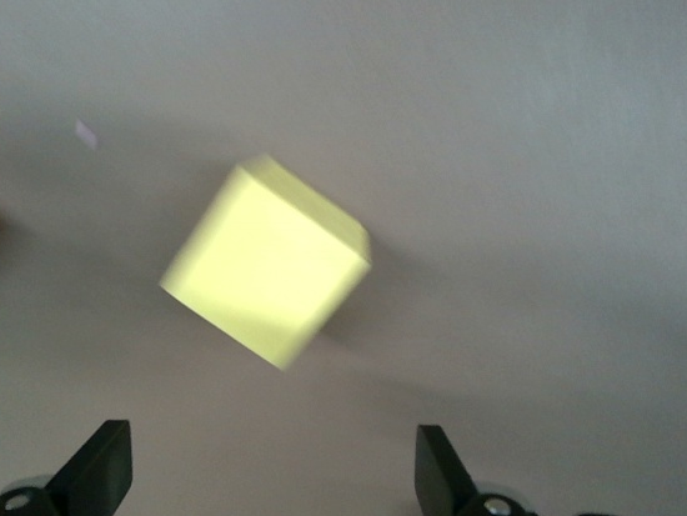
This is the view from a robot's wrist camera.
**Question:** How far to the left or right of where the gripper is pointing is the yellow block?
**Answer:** Left: 0.2 centimeters

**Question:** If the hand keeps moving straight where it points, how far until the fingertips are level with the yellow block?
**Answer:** 3.8 centimeters

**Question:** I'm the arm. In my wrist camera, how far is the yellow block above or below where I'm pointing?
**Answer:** Up: 6.3 centimeters

